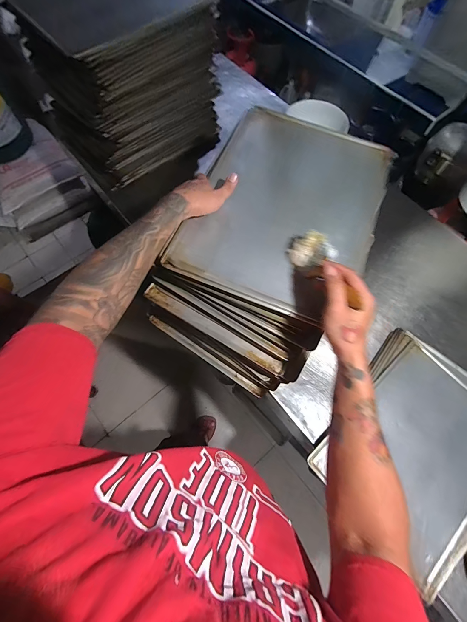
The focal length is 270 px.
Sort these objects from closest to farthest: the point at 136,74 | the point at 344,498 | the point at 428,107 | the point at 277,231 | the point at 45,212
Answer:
1. the point at 344,498
2. the point at 277,231
3. the point at 136,74
4. the point at 428,107
5. the point at 45,212

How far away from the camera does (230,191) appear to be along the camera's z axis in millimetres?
515

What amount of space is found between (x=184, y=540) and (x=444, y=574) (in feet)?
2.17

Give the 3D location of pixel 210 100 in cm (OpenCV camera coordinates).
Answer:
(-8.2, -75.9, 98.2)

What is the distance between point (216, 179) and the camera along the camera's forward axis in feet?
1.82

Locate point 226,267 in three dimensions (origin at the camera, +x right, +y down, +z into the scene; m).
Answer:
(-0.013, -0.079, 0.497)

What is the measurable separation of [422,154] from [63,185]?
201.4cm

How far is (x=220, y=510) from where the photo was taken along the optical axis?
0.36m

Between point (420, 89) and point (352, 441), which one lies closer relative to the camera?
point (352, 441)

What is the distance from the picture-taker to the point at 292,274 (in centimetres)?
49.3

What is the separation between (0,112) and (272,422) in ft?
6.98

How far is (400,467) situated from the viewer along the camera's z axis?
0.66 meters

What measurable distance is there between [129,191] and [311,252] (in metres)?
0.80

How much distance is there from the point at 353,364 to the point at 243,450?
1194 mm

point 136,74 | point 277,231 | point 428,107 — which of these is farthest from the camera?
point 428,107

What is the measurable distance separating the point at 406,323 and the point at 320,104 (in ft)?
2.46

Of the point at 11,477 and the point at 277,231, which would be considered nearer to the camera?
the point at 11,477

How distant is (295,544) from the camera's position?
0.38 meters

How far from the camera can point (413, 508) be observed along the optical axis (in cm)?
62.5

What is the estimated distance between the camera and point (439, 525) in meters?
0.61

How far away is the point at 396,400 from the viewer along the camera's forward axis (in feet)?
2.32

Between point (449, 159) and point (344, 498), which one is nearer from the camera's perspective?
point (344, 498)

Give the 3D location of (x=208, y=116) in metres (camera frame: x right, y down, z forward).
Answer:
(-0.093, -0.718, 1.008)
